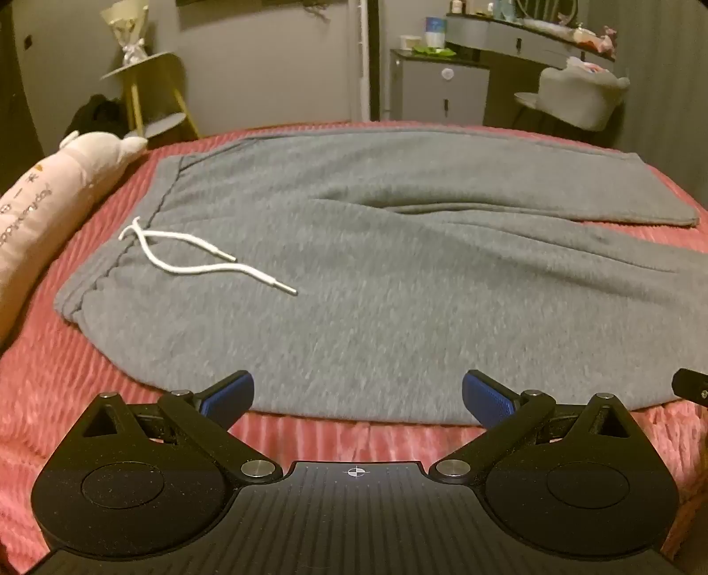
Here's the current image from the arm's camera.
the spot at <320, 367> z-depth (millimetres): 255
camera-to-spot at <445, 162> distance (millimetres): 467
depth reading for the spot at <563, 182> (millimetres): 449
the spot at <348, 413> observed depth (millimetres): 229
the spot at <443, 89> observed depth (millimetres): 1208
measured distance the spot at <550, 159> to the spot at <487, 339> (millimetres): 445
